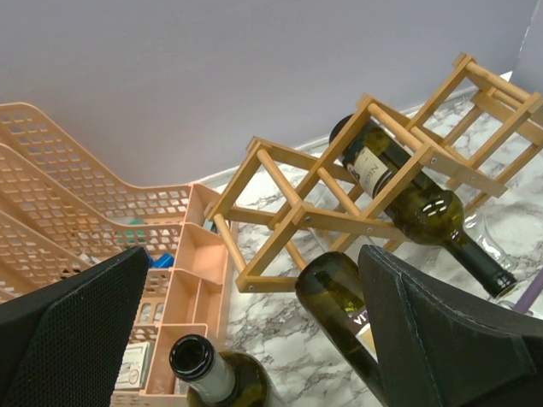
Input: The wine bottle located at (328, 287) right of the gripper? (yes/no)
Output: Yes.
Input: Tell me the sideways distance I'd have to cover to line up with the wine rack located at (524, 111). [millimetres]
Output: 298mm to the right to line up with the wine rack located at (524, 111).
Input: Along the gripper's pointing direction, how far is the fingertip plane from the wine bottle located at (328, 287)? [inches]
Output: About 3.7in.
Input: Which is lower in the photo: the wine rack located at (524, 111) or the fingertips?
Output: In the photo, the fingertips appear lower than the wine rack located at (524, 111).
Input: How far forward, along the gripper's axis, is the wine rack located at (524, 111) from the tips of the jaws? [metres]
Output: 0.266m ahead.
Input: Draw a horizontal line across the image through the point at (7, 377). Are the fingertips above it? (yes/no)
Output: Yes.
